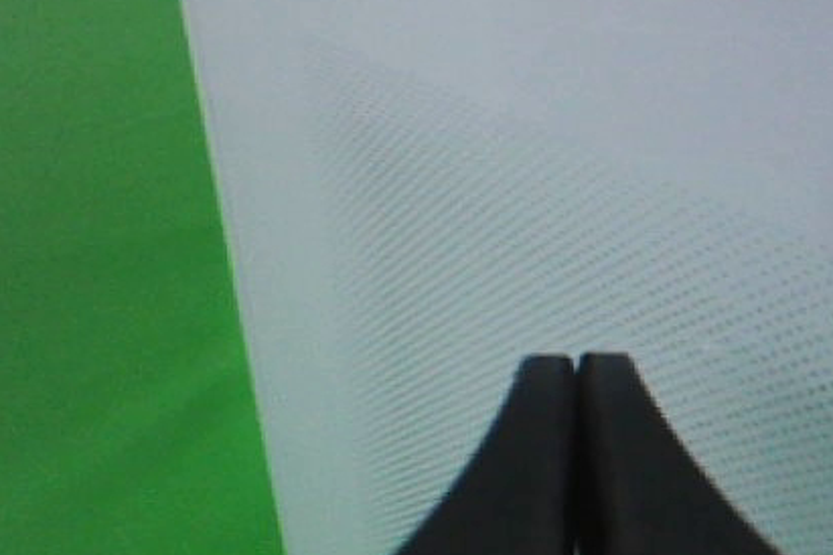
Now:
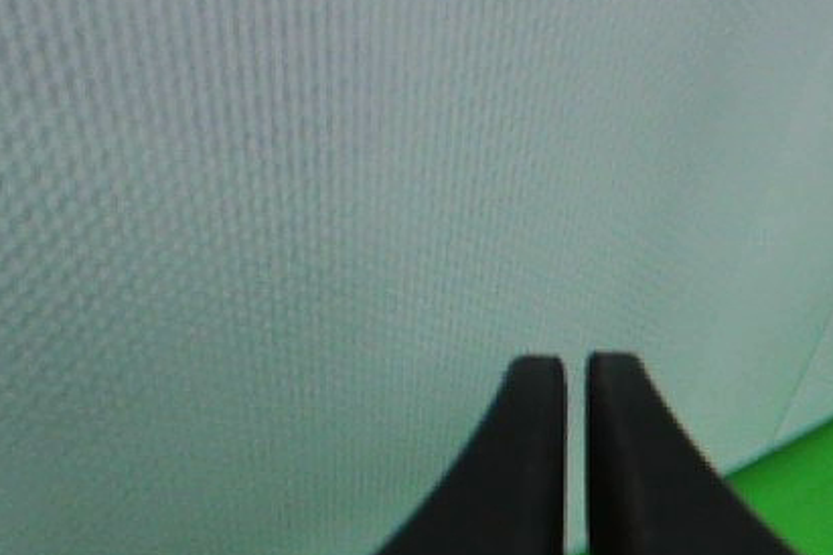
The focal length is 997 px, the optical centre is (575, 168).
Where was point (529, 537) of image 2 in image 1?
on the gripper
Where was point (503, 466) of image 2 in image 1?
on the gripper
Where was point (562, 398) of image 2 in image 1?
on the gripper
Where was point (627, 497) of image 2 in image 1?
on the gripper
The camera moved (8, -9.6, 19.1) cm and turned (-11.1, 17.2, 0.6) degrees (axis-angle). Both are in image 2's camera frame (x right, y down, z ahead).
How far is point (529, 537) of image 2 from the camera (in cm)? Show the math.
Same point in image 1: it moves with the camera, so can't triangulate
Estimated depth ≈ 7.9 cm
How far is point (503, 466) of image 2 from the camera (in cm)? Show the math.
Same point in image 1: it moves with the camera, so can't triangulate
Estimated depth ≈ 9.0 cm
